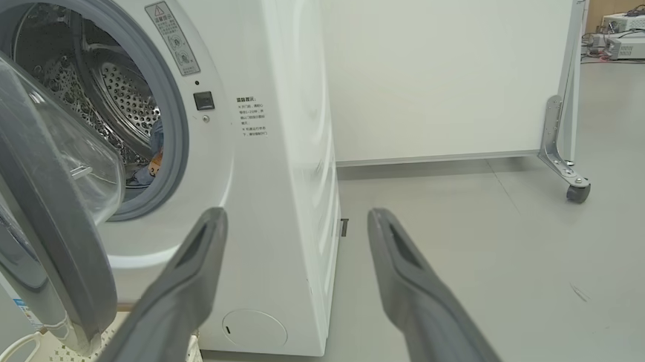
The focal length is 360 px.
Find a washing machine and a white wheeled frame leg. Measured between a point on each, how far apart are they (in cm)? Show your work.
Washing machine: at (143, 16), depth ≈ 39.2 cm
White wheeled frame leg: at (578, 185), depth ≈ 87.4 cm
Offset in the image plane ≈ 88.5 cm
Depth offset = 87.4 - 39.2 = 48.2 cm
Total distance = sqrt(offset in the image plane^2 + depth offset^2) = sqrt(88.5^2 + 48.2^2) = 100.8 cm
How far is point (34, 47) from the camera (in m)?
0.591
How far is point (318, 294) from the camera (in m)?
0.579
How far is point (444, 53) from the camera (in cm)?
89.7
